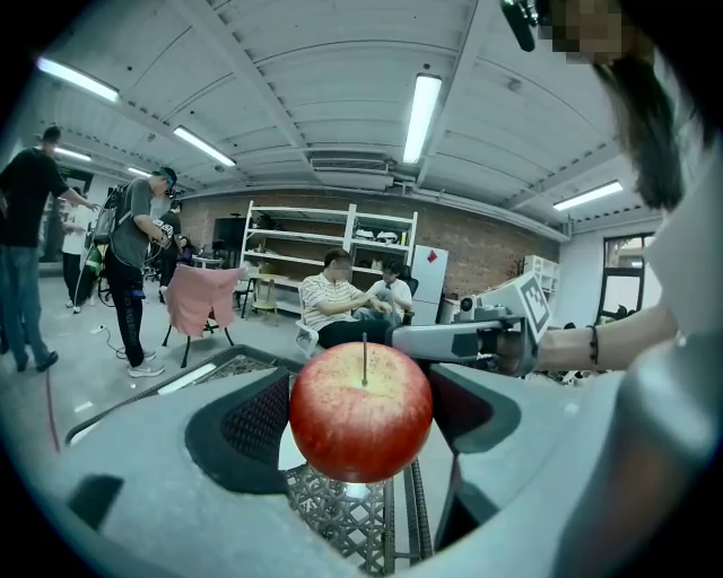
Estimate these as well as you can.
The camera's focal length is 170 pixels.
depth of the surface at [294, 186]:
330 cm
depth to the surface at [290, 285]:
289 cm
depth of the surface at [324, 414]:
9 cm
camera-to-surface at [217, 208] distance:
365 cm
